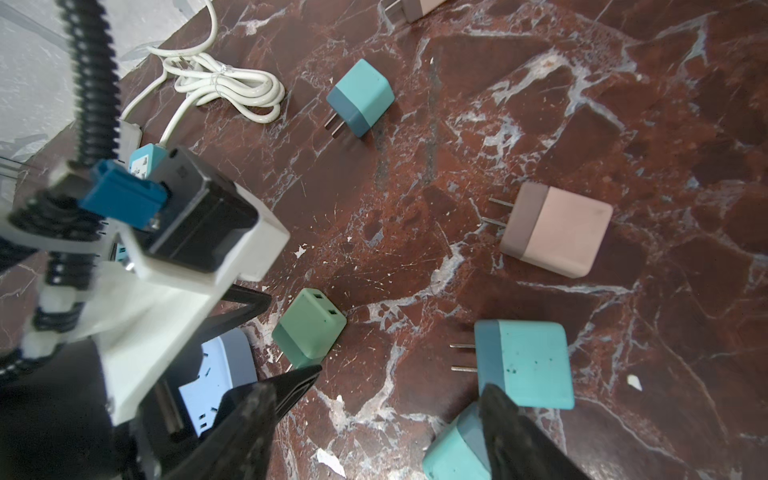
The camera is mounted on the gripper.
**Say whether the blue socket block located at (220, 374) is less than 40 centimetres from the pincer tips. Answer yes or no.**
Yes

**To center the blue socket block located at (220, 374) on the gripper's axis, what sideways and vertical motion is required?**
12.4 centimetres to the left / 10.5 centimetres down

